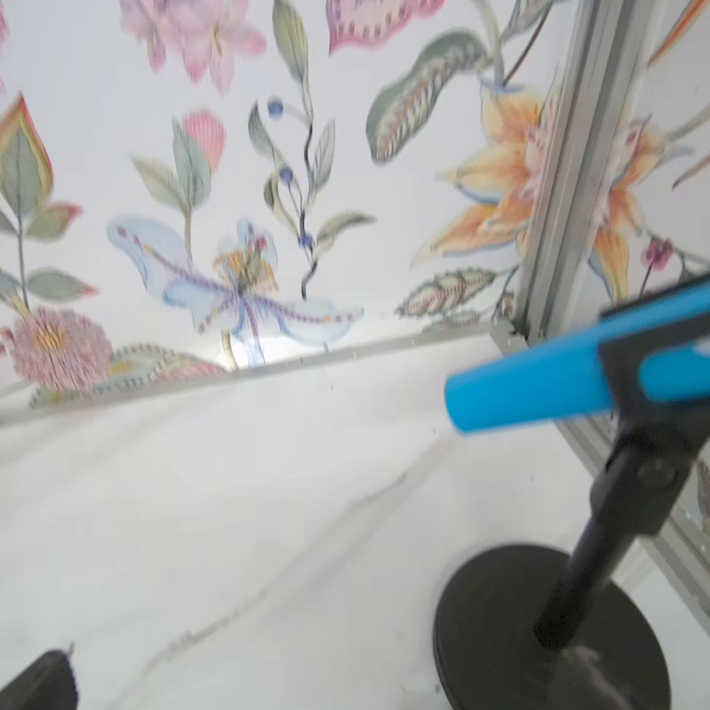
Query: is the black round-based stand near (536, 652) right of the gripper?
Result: Yes
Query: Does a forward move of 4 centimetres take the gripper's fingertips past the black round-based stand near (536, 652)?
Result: No
